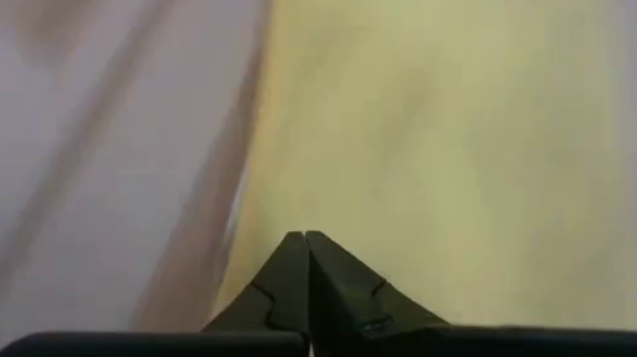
Q1. Looking at the image, how far left or right of the fingertips is the yellow towel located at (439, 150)?
[A] right by 50 millimetres
[B] left by 50 millimetres
A1. [A] right by 50 millimetres

Q2. Determine the axial distance between the fingertips and the yellow towel.
[A] 13 millimetres
[B] 22 millimetres
[C] 37 millimetres
A2. [C] 37 millimetres

